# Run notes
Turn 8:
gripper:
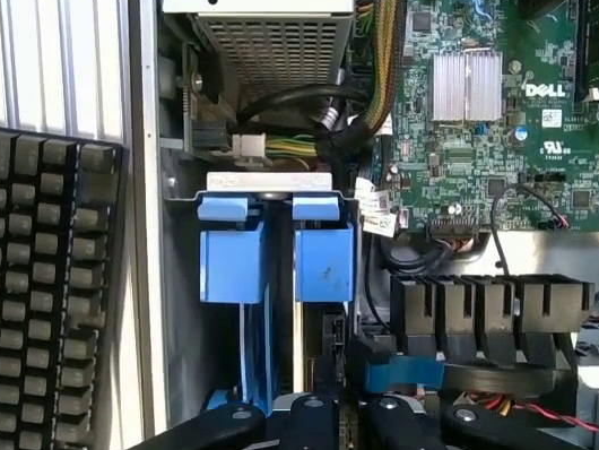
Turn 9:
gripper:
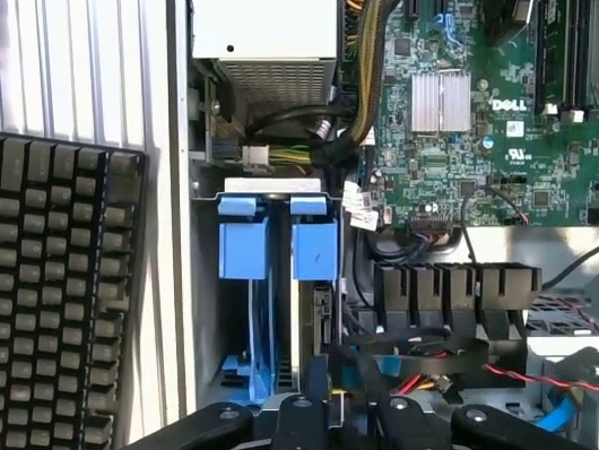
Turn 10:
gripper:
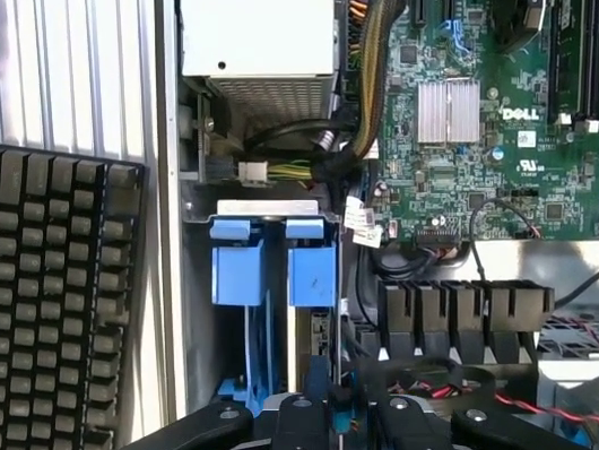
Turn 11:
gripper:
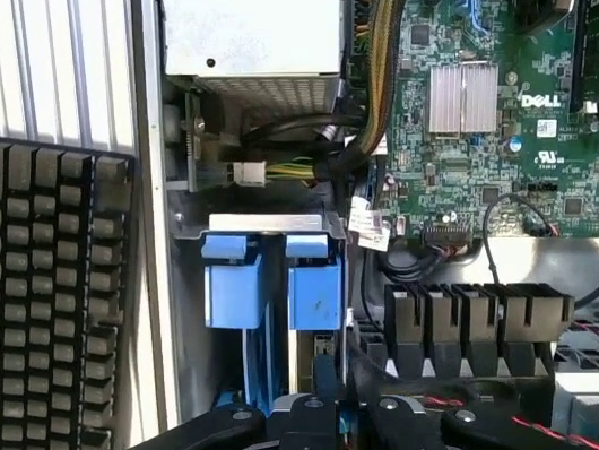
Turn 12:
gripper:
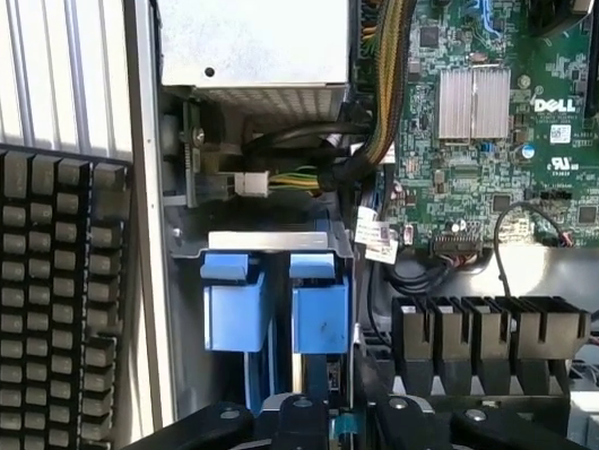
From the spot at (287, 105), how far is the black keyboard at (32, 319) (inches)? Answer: 9.6
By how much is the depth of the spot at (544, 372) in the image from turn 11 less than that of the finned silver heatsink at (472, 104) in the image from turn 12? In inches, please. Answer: 1.6
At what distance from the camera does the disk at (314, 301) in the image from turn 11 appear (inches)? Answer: 7.1
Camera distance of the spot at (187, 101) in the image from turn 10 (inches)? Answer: 7.7
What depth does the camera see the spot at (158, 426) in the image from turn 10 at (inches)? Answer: 14.7
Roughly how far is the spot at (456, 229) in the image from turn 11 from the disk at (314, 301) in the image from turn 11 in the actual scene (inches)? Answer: 6.6
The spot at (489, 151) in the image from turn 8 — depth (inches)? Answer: 11.5
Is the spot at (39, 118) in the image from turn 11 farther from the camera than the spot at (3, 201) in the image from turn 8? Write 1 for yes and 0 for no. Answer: 1
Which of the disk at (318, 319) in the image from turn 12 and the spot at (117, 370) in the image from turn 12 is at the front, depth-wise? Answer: disk at (318, 319) in the image from turn 12
